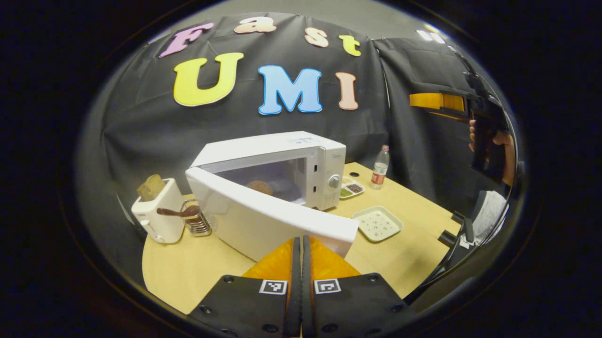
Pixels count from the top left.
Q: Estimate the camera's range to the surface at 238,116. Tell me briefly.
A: I'd say 61.4 centimetres.
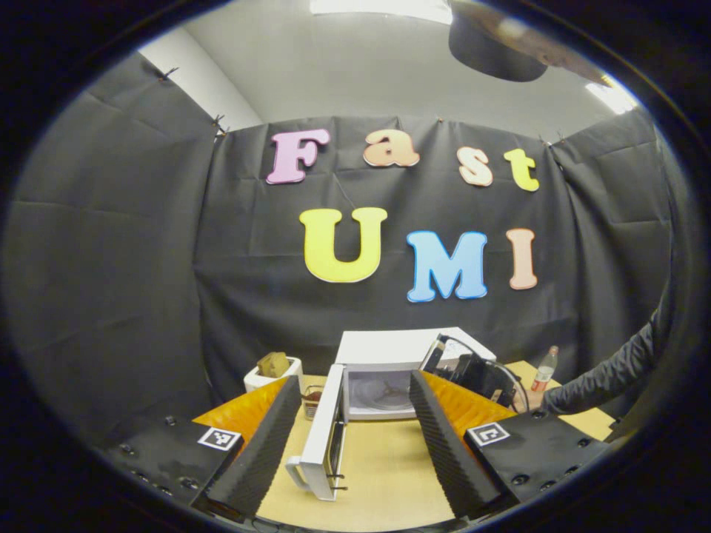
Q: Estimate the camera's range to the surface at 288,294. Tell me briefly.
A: I'd say 90.9 centimetres.
